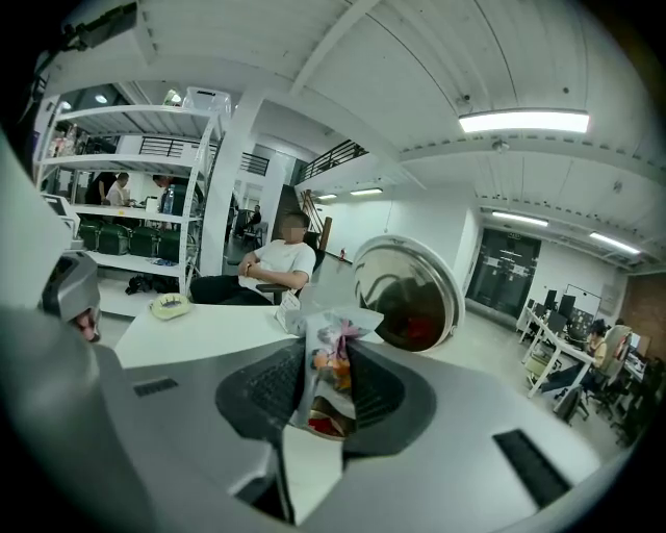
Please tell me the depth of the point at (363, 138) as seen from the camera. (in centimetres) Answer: 197.8 cm
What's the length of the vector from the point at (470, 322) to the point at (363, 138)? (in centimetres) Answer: 439.4 cm
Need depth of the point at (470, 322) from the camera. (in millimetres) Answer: 2855 mm
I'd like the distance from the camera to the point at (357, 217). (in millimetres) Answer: 4986 mm
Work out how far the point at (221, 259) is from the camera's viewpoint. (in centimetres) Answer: 148.6 cm
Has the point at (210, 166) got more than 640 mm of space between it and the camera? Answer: yes
